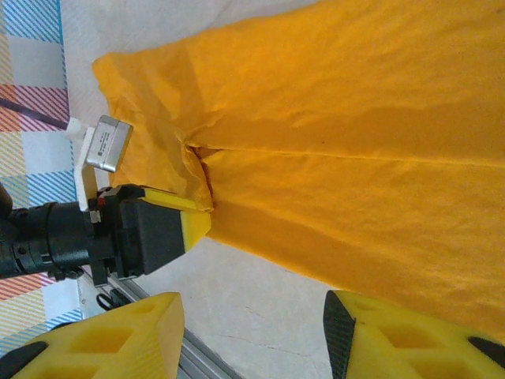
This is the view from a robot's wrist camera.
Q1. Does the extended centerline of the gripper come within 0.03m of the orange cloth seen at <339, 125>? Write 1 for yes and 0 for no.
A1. 0

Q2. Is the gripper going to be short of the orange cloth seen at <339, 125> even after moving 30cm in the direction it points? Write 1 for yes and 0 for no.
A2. 0

